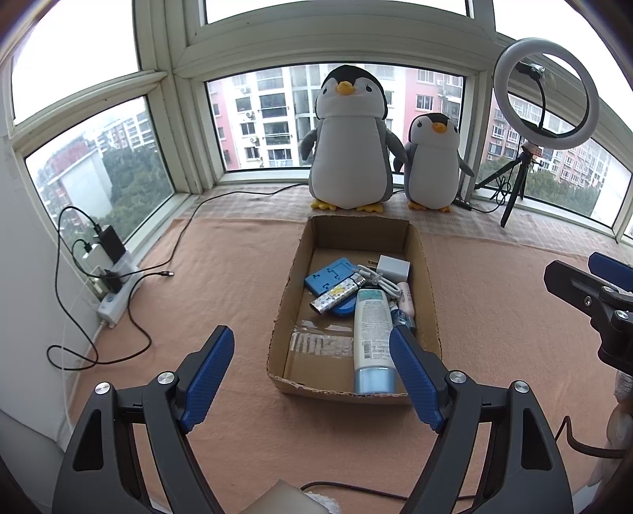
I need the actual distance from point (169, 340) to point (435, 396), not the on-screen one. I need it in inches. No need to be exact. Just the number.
14
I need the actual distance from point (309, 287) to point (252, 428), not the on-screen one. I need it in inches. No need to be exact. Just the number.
8
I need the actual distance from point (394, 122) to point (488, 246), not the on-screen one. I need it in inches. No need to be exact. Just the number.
14
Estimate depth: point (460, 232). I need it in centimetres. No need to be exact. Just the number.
43
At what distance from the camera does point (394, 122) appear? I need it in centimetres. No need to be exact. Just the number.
48
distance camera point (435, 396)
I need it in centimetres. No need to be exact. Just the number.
6
